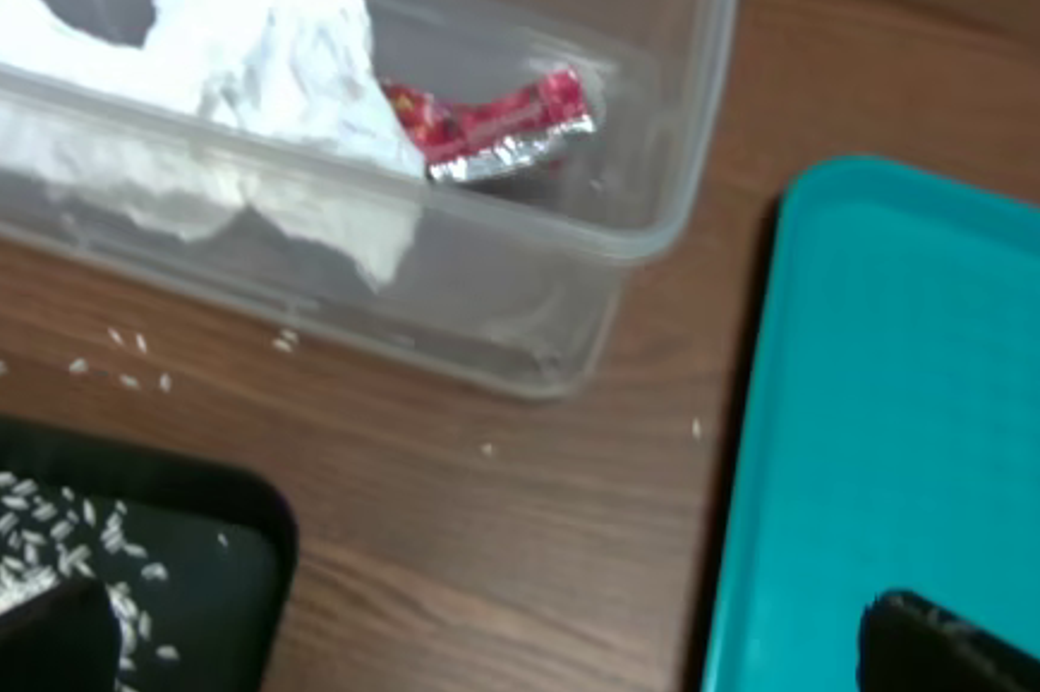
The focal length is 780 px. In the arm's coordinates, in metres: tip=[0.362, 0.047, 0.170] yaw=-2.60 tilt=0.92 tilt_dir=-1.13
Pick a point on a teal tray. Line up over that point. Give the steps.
Teal tray: at (1000, 458)
Spot straight below the gripper: (418, 687)
Error right in the image ≈ 0.230 m
Error up in the image ≈ 0.088 m
Image right, in the arm's axes = (cos(yaw), sin(yaw)) = (cos(-2.60), sin(-2.60)) = (-0.857, -0.516)
Image up, in the arm's axes = (-sin(yaw), cos(yaw)) = (0.516, -0.857)
Move = error right * image right + error up * image up = 0.230 * (-0.857, -0.516) + 0.088 * (0.516, -0.857) = (-0.152, -0.194) m
Goal = tip + move = (0.362, 0.047) + (-0.152, -0.194) = (0.210, -0.147) m
Distance to move = sqrt((-0.152)^2 + (-0.194)^2) = 0.246 m
Lined up to begin with (within 0.02 m)? 0.246 >= 0.02, so no
